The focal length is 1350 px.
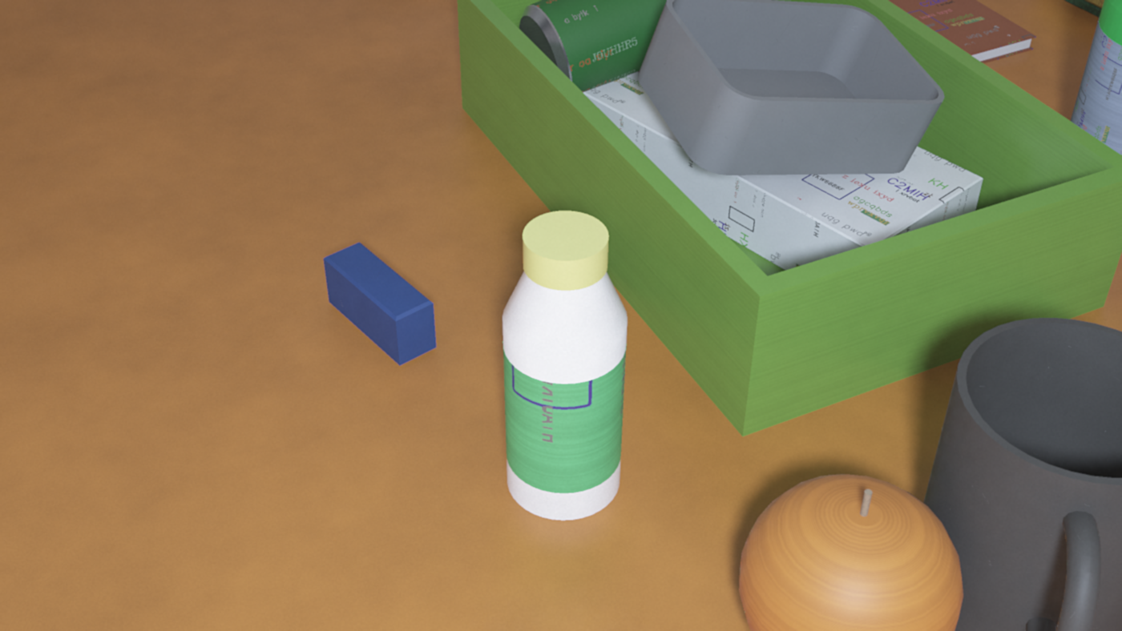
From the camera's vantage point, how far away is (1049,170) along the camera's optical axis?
63.0cm

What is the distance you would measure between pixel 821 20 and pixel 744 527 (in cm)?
27.6

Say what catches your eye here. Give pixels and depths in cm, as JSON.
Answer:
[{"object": "block", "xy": [381, 303], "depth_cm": 59.1}, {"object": "tray", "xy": [789, 67], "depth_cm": 68.6}]

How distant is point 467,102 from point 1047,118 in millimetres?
313

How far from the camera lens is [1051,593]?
1.482 feet

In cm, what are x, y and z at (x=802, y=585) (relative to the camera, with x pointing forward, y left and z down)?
(43.3, -7.7, 8.7)

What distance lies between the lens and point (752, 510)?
21.05 inches

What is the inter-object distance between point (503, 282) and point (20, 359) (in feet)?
0.73

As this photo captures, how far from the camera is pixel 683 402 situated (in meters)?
0.58

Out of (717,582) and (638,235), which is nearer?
(717,582)

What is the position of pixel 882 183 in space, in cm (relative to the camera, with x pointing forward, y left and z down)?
(64.4, -15.3, -6.3)

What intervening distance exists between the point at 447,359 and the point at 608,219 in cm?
10.1

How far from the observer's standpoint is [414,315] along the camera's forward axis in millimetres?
589

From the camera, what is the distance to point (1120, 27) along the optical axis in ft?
2.12

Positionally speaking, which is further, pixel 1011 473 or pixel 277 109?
pixel 277 109

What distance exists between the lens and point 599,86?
2.345 feet

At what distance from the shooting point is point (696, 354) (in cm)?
58.6

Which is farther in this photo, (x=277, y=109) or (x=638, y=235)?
(x=277, y=109)
